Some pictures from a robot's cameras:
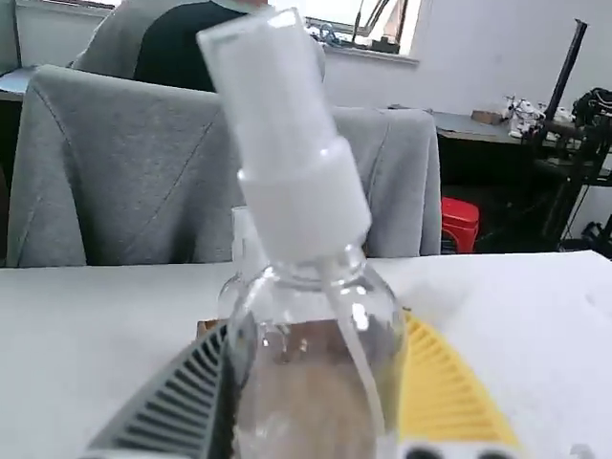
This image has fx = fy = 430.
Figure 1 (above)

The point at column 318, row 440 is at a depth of 6 in.
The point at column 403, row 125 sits 21 in from the camera.
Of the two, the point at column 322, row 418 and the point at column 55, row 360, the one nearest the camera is the point at column 322, row 418.
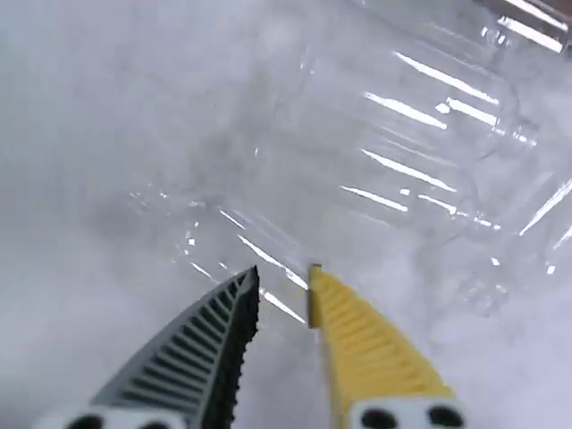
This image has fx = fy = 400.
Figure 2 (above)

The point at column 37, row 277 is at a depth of 7 in.
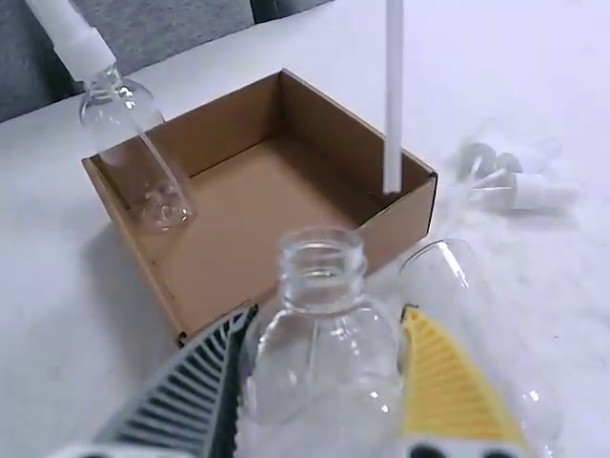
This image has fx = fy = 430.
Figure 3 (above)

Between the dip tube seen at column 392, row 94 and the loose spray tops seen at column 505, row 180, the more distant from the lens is the dip tube.
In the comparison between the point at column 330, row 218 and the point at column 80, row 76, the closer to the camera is the point at column 80, row 76.
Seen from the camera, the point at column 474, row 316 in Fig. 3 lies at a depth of 9 in.
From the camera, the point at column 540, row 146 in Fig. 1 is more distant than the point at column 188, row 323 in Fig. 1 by 60 in.
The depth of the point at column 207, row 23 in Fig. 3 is 17 in.
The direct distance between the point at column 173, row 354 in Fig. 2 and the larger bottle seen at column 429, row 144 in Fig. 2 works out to 7 in.
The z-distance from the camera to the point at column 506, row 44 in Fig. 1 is 87 in.
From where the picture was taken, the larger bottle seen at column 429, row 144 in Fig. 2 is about 9 in away.
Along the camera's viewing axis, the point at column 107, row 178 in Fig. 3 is 11 in out.
